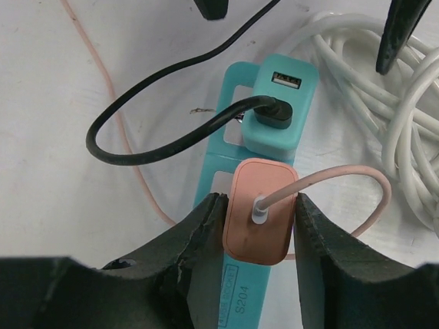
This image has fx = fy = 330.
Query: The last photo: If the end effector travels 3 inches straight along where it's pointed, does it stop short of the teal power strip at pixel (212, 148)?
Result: no
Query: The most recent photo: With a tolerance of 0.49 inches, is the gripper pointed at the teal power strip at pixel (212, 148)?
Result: no
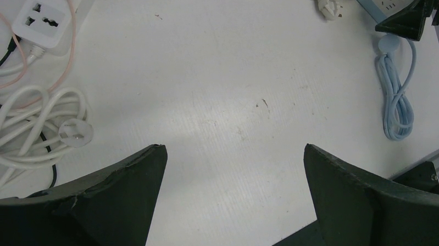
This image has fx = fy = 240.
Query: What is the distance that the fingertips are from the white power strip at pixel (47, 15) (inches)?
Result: It measures 12.0 inches.
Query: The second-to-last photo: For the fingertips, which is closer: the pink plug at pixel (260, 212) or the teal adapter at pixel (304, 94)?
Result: Closer one's the pink plug.
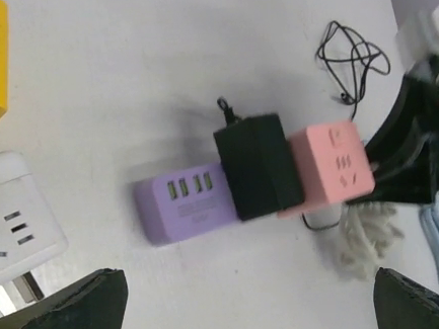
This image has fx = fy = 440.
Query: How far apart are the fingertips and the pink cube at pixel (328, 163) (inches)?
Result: The gap is 7.7 inches.
